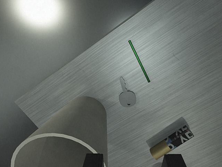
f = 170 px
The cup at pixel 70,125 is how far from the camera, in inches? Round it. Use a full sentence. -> Measured from the camera, the cup at pixel 70,125 is 6 in away.
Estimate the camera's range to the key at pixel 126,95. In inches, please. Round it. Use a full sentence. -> The camera is separated from the key at pixel 126,95 by 9 in.
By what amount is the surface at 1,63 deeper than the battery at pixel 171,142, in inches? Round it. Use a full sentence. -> The depth of the surface at 1,63 exceeds that of the battery at pixel 171,142 by 29 in.
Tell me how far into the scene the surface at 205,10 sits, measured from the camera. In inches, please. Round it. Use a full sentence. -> The range from the camera to the surface at 205,10 is 8 in.
